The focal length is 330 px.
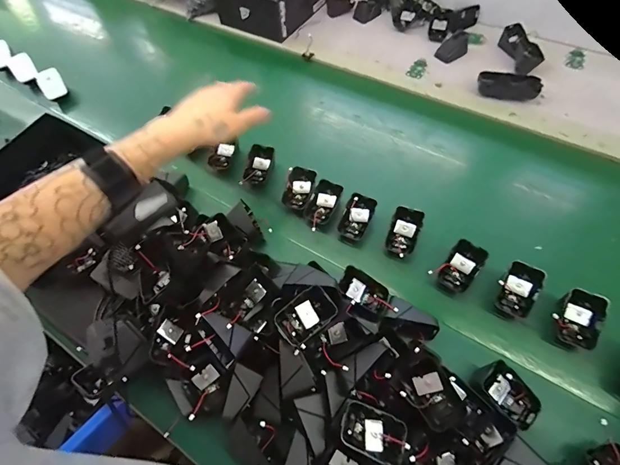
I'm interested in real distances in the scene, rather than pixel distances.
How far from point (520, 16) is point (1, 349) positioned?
1.060 metres

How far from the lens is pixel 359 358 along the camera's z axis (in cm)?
37.2

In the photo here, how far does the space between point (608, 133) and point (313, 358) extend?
62.2cm

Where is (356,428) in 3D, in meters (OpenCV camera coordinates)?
(0.051, 0.211, 0.355)

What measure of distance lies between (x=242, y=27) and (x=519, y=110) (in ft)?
2.114

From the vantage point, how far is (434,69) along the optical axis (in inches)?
27.29

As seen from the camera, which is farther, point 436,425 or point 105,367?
point 105,367

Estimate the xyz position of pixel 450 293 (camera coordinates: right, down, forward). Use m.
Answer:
(0.200, 0.088, 0.468)

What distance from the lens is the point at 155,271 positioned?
0.424 m

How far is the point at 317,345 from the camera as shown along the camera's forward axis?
39.2cm

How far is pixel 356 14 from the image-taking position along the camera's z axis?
2.668 feet

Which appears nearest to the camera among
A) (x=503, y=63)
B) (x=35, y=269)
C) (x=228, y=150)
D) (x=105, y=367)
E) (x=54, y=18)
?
(x=35, y=269)

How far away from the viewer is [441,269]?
451mm

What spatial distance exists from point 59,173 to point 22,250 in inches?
3.04

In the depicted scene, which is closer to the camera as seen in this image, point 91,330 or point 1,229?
point 1,229

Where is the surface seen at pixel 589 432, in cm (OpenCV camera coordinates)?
(30.7, 22.0, 36.1)

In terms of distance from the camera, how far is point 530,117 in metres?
0.614

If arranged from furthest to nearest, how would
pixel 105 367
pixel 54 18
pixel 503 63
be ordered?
pixel 54 18 → pixel 503 63 → pixel 105 367

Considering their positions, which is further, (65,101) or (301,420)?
(65,101)

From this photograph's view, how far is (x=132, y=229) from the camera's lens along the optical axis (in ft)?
1.082

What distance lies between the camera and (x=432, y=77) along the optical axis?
68.0 cm

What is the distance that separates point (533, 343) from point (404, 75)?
1.799 feet

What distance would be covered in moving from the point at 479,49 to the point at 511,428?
2.434 feet
